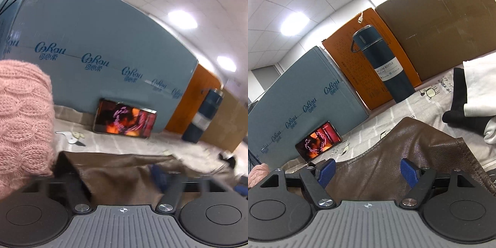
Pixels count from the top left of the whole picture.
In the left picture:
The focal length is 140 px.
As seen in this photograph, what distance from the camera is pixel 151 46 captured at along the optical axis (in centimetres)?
27.0

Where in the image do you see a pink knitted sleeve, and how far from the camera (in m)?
(6, 124), 0.082 m

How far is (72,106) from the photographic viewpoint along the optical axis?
0.261 meters

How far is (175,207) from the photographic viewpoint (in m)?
0.062

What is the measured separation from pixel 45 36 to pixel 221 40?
385.2cm

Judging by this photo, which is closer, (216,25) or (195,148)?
(195,148)

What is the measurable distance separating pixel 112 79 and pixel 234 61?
4553 millimetres

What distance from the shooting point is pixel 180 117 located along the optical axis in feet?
1.630

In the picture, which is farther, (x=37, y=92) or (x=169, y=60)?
(x=169, y=60)

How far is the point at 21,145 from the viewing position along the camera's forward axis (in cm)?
8.6

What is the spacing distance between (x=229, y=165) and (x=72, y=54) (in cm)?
55.5

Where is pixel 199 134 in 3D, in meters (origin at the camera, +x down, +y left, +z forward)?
(0.036, -0.274, 0.463)

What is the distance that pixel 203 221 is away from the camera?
1.84 inches

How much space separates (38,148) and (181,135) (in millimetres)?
509

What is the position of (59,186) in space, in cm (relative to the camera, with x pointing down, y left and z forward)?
(3.8, 4.0, 7.5)

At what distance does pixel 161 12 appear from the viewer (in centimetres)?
269.1

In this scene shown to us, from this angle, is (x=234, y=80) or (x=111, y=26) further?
(x=234, y=80)

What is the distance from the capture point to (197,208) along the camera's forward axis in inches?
2.20
